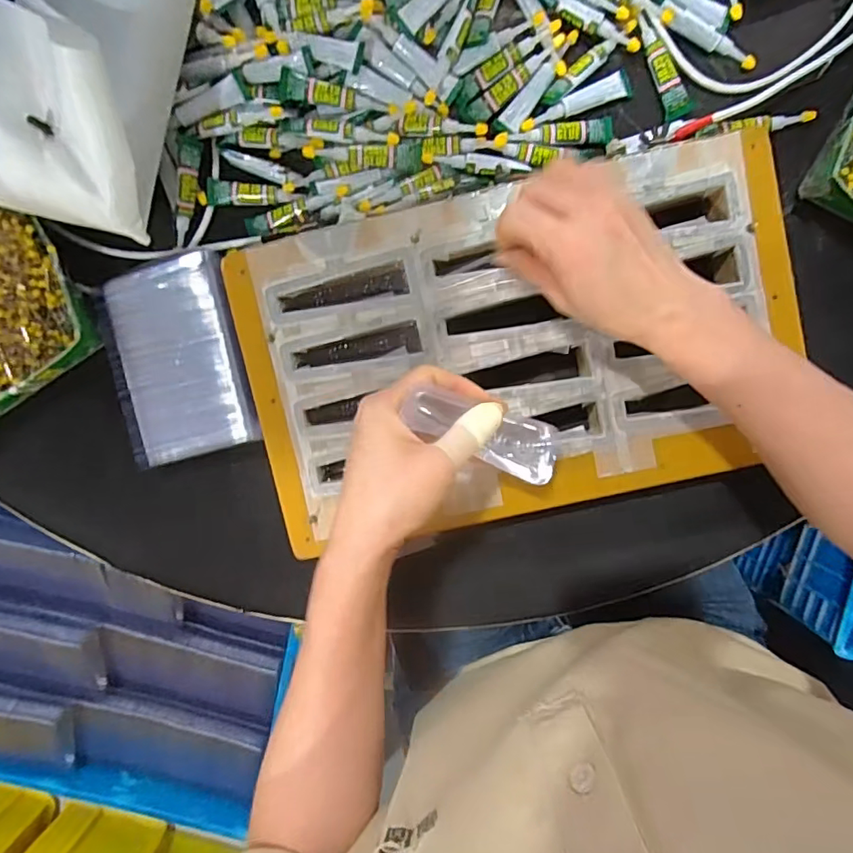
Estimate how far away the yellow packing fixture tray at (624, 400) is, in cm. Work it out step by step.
Opposite edges: (253, 405), (795, 283)
Real size ≈ 40.2 cm
Size in pixels = sqrt((795 - 253)^2 + (405 - 283)^2) = 556 px
Focal length ≈ 520 px
Depth = focal length * real size / size in pixels = 520 * 40.2 / 556 = 37.6 cm
